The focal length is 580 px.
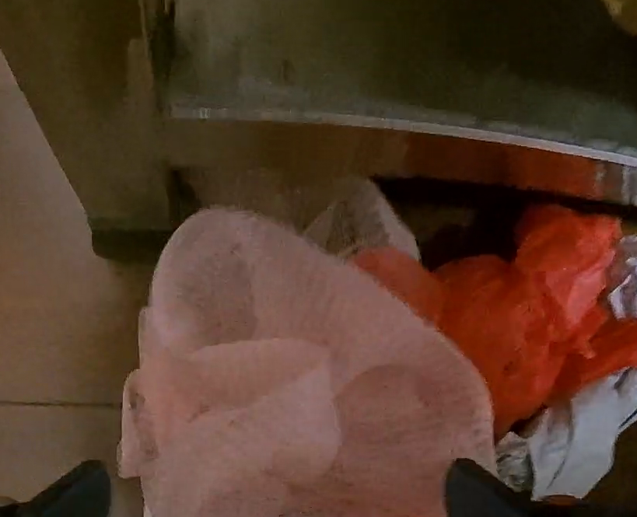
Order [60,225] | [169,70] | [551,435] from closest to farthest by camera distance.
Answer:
[169,70], [551,435], [60,225]

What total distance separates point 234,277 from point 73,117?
0.200ft

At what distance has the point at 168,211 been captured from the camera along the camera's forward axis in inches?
8.21

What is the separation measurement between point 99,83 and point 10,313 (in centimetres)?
12.0

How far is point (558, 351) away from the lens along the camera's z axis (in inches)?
7.13

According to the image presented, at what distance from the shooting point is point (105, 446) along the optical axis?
197 millimetres

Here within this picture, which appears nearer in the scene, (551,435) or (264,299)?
(264,299)

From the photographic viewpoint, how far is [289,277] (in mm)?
139

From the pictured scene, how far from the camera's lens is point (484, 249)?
9.72 inches

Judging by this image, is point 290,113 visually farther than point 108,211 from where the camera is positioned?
No

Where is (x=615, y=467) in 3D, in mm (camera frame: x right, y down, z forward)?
(137, 90, 227)

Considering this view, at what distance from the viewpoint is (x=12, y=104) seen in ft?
0.752

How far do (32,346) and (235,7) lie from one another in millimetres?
149

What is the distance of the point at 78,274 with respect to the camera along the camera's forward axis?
0.213 meters

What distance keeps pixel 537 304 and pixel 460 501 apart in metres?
0.082

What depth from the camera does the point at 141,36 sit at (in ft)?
0.374

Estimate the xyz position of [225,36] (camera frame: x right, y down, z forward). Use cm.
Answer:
(-2.1, -5.3, 12.9)

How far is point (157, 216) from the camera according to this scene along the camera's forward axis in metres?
0.211

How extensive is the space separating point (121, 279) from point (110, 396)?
0.045 metres

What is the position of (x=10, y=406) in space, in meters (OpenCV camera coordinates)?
(-0.117, 0.054, 0.193)

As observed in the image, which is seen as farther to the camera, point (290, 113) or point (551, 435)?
point (551, 435)

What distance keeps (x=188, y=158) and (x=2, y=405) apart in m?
0.121

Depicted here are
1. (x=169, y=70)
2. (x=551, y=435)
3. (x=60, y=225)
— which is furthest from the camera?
(x=60, y=225)
